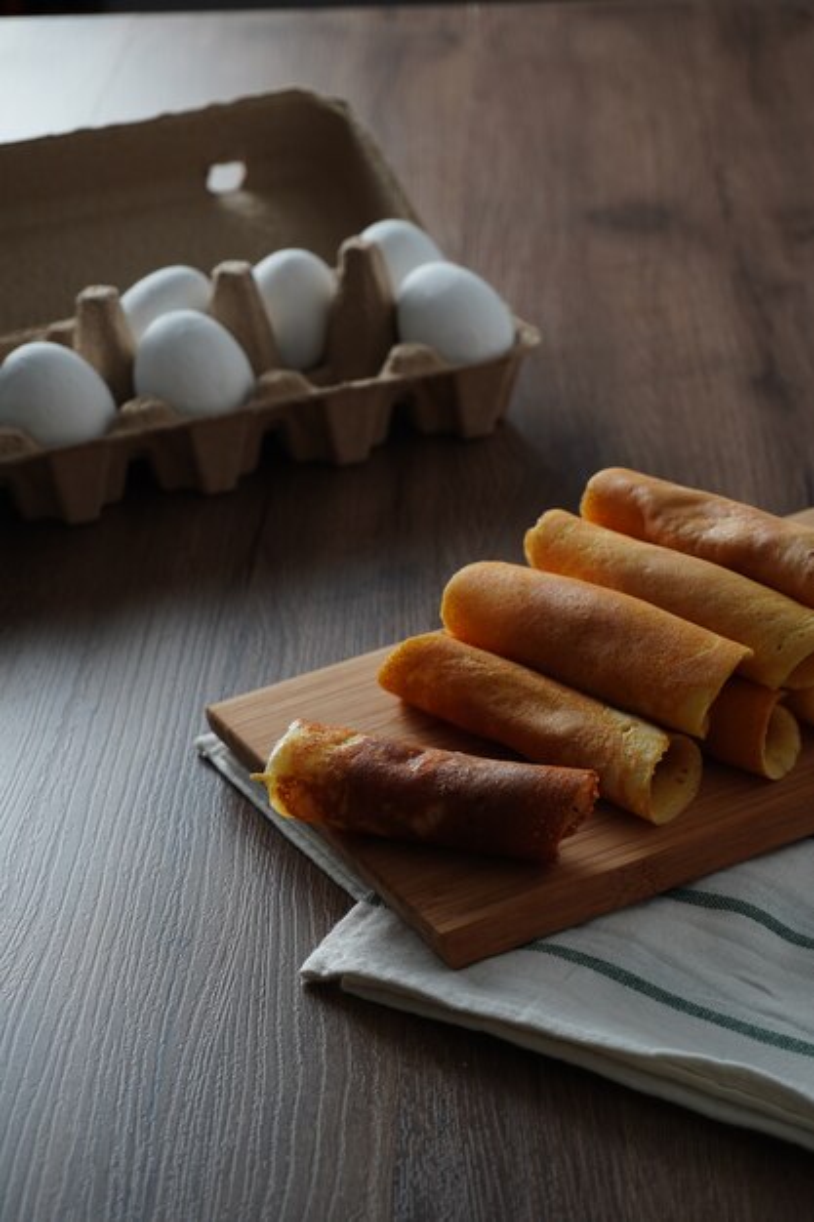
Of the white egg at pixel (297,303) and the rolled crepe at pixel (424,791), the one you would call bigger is the rolled crepe.
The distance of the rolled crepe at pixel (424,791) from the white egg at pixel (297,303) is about 16 inches.
